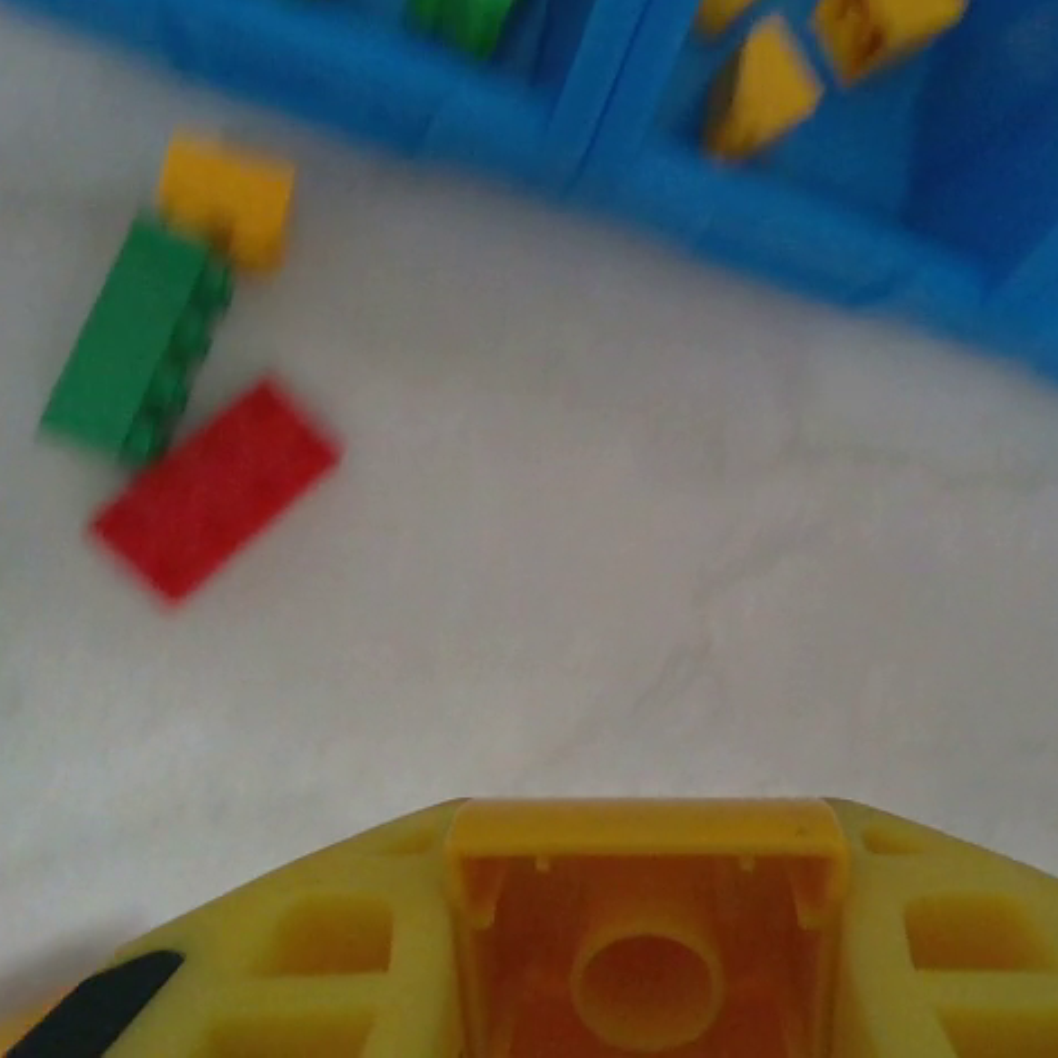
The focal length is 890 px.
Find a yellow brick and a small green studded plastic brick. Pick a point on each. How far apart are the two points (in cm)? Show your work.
Yellow brick: at (227, 194), depth ≈ 23.7 cm
Small green studded plastic brick: at (122, 389), depth ≈ 22.5 cm
Offset in the image plane ≈ 5.9 cm
Depth offset = 23.7 - 22.5 = 1.2 cm
Straight-line distance = √(offset in the image plane² + depth offset²) = √(5.9² + 1.2²) = 6.0 cm
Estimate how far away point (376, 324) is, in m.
0.277
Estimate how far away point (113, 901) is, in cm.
24.2
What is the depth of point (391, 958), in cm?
6.2
